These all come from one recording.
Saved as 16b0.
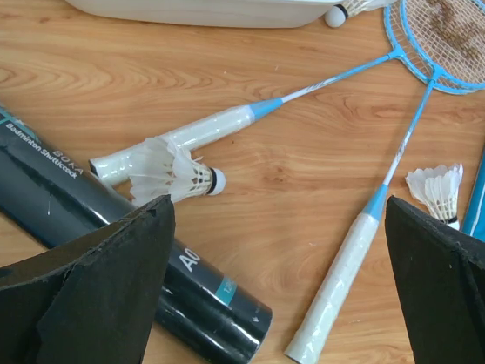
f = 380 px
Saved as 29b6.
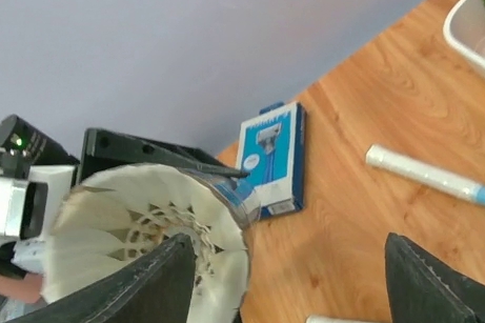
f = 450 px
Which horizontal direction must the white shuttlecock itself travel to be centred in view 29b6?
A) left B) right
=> B
